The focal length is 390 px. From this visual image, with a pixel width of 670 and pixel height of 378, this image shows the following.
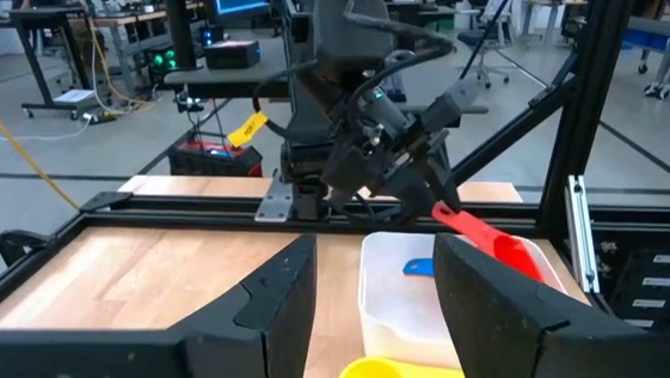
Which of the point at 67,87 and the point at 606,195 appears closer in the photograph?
the point at 606,195

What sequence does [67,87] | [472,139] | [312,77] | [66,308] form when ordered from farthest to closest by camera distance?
[67,87]
[472,139]
[66,308]
[312,77]

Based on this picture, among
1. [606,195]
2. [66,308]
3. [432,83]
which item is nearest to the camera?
[66,308]

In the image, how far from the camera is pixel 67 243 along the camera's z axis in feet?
1.906

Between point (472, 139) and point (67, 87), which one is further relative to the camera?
point (67, 87)

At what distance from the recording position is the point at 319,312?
1.487 feet

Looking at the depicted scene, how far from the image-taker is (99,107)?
12.966ft

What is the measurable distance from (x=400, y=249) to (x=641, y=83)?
549.3 centimetres

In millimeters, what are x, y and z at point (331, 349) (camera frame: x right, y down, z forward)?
(-4, 170, 407)

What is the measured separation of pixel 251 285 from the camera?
0.243 ft

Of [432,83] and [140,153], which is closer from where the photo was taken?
[432,83]

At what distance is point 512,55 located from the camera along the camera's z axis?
522.5cm

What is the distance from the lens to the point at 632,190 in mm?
2317

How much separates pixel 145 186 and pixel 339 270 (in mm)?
432

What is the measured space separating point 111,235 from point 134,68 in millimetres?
4738

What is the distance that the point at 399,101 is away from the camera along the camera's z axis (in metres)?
0.956

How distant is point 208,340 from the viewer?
41 millimetres

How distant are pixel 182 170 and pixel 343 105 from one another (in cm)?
193.1

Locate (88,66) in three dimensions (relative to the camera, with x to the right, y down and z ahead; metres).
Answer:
(-2.677, -1.333, 4.214)

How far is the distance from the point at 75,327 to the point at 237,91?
0.633 meters

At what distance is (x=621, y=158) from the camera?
2725 mm

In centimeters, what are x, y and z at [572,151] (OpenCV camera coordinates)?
(31.5, -5.0, 50.3)

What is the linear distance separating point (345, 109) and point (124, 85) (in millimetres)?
4837
